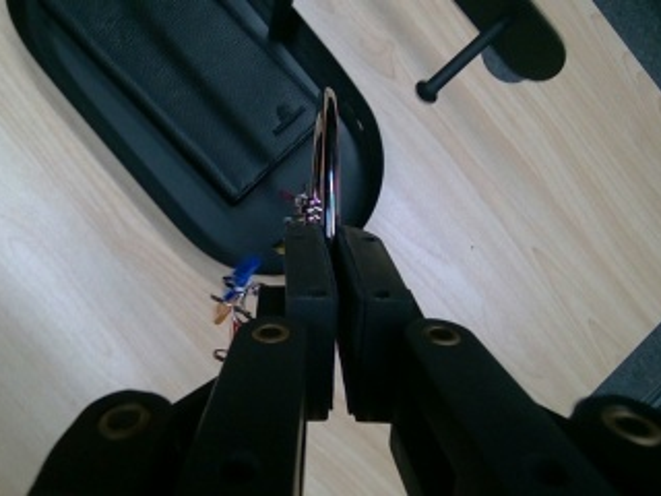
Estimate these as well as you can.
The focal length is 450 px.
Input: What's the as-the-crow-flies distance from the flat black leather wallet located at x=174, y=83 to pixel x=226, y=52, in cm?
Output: My estimate is 4.3 cm.
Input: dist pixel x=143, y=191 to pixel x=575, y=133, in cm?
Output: 33.9 cm
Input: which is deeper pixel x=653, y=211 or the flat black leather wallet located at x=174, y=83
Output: Pixel x=653, y=211, I'd say.
